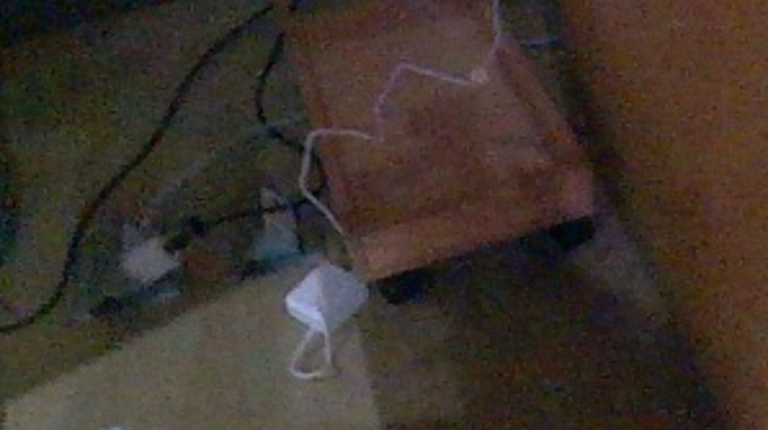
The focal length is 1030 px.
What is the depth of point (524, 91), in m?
1.032
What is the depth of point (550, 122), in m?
0.995
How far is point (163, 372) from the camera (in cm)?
99.5
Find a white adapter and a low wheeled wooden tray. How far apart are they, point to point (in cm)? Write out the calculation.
White adapter: pixel (331, 294), depth ~ 100.7 cm
Low wheeled wooden tray: pixel (480, 166), depth ~ 97.0 cm
Offset in the image plane ~ 19.1 cm
Depth offset = 100.7 - 97.0 = 3.7 cm
Straight-line distance = sqrt(offset in the image plane**2 + depth offset**2) = sqrt(19.1**2 + 3.7**2) = 19.5 cm
